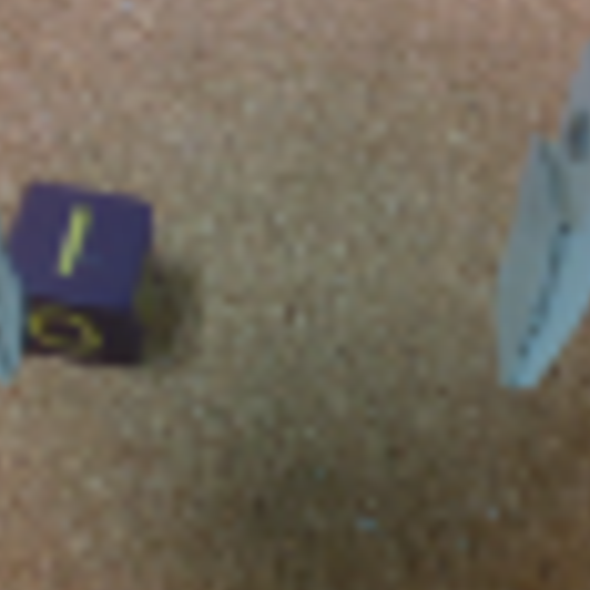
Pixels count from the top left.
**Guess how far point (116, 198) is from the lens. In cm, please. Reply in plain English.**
Roughly 28.8 cm from the viewpoint.

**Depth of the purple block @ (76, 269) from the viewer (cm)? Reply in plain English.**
Its depth is about 27.6 cm.

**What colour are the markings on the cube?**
Yellow

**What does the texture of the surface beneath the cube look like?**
It looks grainy, with fine speckles all over.

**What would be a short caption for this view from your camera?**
A purple cube near your gripper

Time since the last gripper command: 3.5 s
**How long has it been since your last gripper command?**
It has been 3.5 s since my last gripper command.

